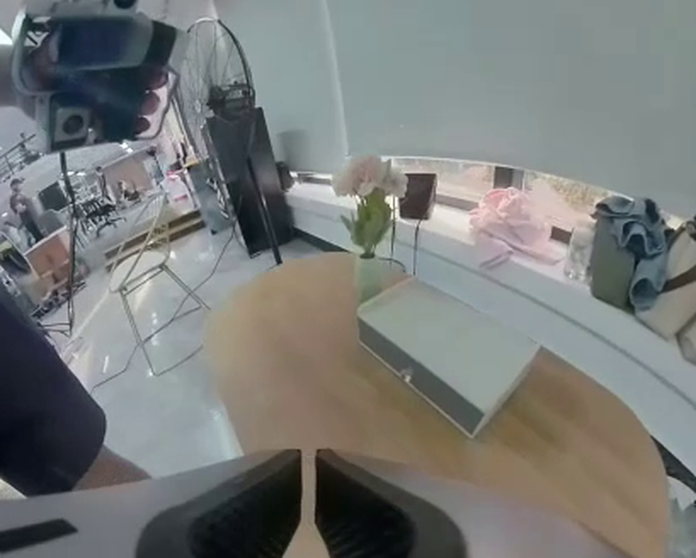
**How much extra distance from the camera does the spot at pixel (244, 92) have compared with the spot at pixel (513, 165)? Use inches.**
6.3 inches

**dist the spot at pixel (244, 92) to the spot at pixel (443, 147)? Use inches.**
35.9 inches

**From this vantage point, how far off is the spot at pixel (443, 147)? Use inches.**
41.0 inches

